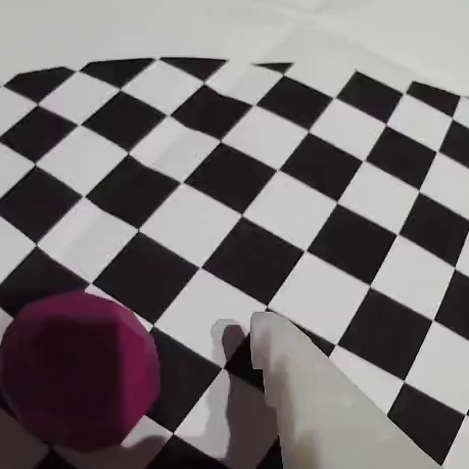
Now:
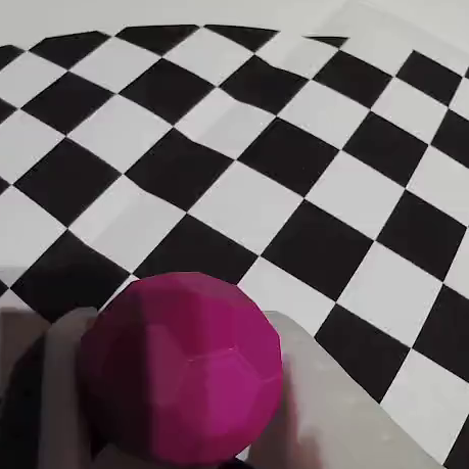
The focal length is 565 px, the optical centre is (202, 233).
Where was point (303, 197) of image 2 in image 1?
[241, 215]
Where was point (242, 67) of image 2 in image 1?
[192, 97]
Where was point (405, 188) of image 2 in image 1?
[337, 203]
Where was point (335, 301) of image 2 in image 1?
[266, 306]
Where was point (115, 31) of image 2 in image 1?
[80, 66]
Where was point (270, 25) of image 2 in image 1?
[219, 55]
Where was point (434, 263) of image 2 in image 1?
[362, 269]
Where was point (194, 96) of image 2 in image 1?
[148, 125]
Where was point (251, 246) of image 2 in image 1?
[193, 260]
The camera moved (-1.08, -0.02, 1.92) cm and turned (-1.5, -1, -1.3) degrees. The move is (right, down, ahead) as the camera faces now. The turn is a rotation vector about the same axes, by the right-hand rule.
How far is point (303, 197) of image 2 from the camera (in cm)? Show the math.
Match in image 1: (241, 215)
Lens distortion: small
Corrected for the turn = (241, 215) rotated by (1.5, 1, 1.3) degrees = (252, 201)
Disparity in x = 252 − 303 = -51 px
Pixels from centre = 252 − 202 = 50 px
Depth = (focal length × move right − pixels from centre × move ahead) ÷ disparity = (565 × (-1.08) − 50 × 1.92) ÷ (-51) = (-610.2 − 96) ÷ (-51) = -706.2 ÷ (-51) = 13.8 cm
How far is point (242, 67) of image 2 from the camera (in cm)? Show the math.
Match in image 1: (192, 97)
Lens distortion: too large to triangulate
Depth by eye ≈ 16.1 cm
